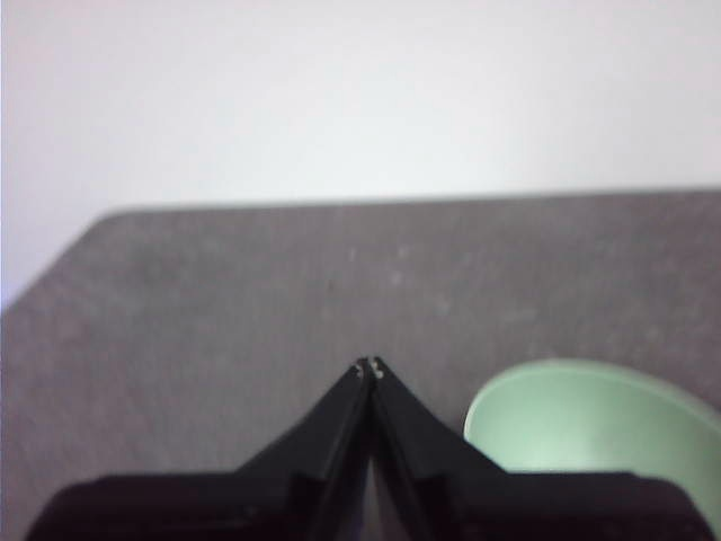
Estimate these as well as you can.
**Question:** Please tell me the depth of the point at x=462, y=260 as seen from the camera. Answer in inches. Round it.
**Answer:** 25 in

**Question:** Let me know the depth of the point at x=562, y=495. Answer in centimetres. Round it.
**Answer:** 5 cm

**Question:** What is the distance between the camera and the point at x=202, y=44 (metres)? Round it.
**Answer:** 0.71 m

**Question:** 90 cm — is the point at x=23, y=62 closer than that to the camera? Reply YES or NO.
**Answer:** YES

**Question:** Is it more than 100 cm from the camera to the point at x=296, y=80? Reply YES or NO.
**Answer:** NO

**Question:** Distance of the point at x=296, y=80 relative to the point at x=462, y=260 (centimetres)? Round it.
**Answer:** 36 cm

